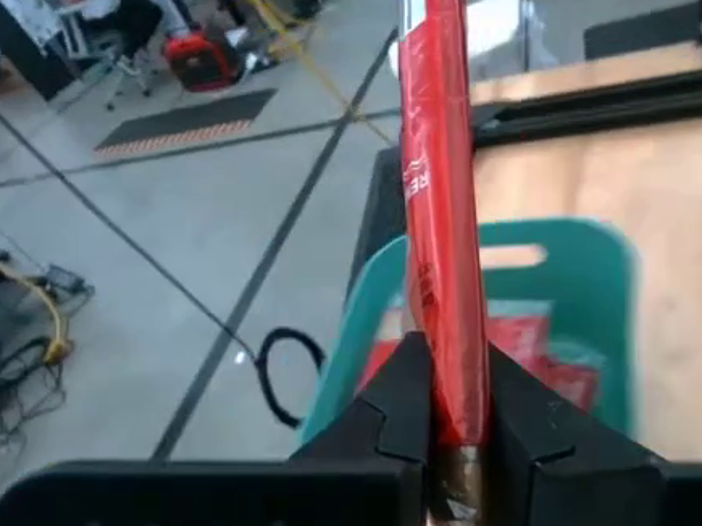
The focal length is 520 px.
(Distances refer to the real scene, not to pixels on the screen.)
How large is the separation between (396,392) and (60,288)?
9.455ft

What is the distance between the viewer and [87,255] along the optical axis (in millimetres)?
2837

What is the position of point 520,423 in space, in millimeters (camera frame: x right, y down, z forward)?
(22, 21, 65)

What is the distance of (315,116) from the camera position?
302.5 cm

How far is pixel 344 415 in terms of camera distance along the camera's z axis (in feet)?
0.23

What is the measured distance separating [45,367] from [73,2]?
329.7 cm

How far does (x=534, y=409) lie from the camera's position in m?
0.07

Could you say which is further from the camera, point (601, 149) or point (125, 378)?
point (125, 378)

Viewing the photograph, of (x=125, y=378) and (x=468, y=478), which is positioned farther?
(x=125, y=378)

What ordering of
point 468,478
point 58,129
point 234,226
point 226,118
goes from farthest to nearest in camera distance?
point 58,129 > point 226,118 > point 234,226 > point 468,478

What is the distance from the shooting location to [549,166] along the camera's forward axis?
22.90 inches

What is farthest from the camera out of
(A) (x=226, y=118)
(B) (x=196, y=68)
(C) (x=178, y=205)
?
(B) (x=196, y=68)

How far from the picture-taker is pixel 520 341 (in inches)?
11.86

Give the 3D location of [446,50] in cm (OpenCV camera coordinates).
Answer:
(1.7, -3.7, 9.1)

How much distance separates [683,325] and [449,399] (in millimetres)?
396

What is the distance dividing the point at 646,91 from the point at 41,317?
2.65 metres

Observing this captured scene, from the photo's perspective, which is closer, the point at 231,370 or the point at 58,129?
the point at 231,370

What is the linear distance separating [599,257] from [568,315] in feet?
0.21

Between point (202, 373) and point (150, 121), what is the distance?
2.75 m

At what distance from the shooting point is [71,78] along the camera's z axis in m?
4.87

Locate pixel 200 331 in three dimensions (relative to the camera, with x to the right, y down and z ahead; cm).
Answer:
(-56.0, 26.0, 202.4)

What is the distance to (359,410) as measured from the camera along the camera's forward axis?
7.2cm

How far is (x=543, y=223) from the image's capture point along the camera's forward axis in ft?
1.18
